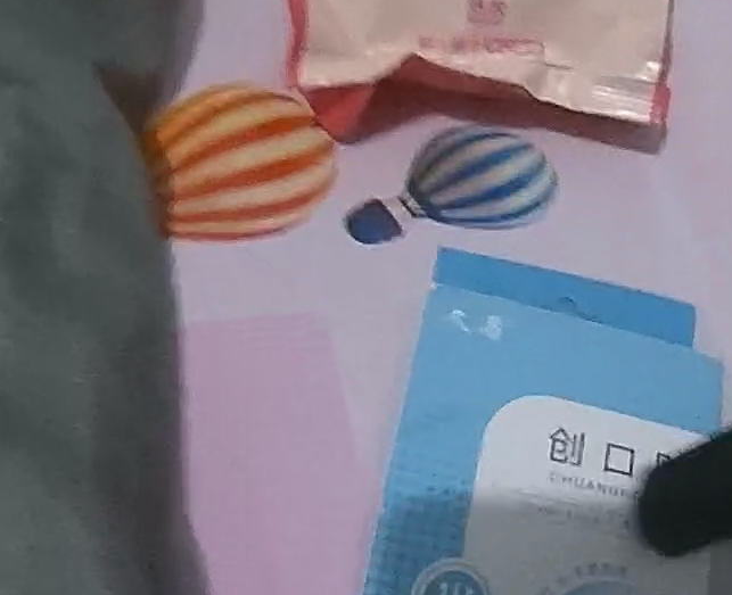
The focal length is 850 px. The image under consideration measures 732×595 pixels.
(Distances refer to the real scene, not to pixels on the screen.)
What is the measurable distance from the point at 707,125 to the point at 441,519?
16.1 cm

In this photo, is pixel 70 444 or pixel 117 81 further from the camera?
pixel 117 81

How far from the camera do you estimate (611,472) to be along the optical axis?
0.170 meters

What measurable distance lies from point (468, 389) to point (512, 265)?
0.051 m

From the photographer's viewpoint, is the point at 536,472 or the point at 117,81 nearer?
the point at 536,472

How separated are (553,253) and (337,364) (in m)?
0.067

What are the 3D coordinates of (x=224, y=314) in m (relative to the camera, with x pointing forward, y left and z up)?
(0.220, 0.037, -0.004)

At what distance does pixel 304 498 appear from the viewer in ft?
0.632

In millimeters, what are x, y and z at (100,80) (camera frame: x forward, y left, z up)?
(226, 75, 63)

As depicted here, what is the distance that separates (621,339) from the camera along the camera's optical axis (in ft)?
0.619

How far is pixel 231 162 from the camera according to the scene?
24.8cm

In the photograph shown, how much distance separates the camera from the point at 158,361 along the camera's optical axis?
0.201 m

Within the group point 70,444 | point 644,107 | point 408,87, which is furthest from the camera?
point 408,87

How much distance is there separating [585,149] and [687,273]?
0.169ft

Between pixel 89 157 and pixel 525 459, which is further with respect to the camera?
pixel 89 157

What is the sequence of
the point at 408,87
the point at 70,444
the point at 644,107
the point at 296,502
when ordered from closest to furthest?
the point at 70,444 < the point at 296,502 < the point at 644,107 < the point at 408,87

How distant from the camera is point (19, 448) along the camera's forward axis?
0.159 metres

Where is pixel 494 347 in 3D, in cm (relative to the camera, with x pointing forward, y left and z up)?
(18.8, -2.9, -1.1)

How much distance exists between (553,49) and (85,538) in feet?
0.571

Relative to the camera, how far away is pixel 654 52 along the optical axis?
0.736 feet

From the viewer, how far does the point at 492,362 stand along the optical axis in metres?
0.186

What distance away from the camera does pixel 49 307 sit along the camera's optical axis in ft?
0.596

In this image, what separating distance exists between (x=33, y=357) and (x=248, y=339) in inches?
2.38
